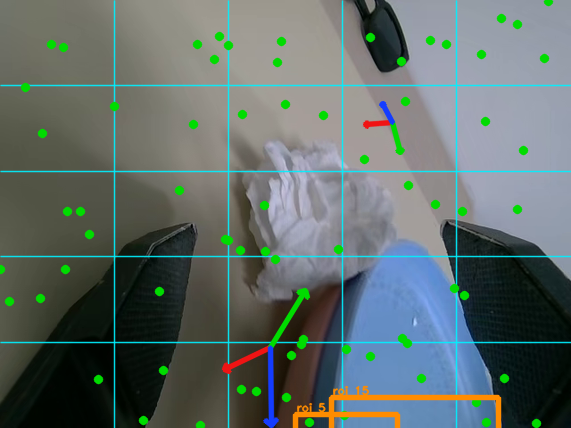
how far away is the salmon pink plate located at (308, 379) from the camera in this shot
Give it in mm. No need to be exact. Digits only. 107
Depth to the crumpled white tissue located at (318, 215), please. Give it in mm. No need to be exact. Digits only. 126
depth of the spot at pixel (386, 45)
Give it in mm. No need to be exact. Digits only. 368
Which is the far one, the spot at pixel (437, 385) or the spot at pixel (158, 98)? spot at pixel (437, 385)
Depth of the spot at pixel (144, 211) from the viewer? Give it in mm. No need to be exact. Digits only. 105
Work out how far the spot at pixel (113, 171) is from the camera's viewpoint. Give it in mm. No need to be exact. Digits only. 101
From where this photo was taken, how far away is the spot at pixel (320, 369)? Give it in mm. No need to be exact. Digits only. 108
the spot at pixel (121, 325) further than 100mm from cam no
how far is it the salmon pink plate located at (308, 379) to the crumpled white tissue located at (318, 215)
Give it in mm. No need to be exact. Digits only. 54
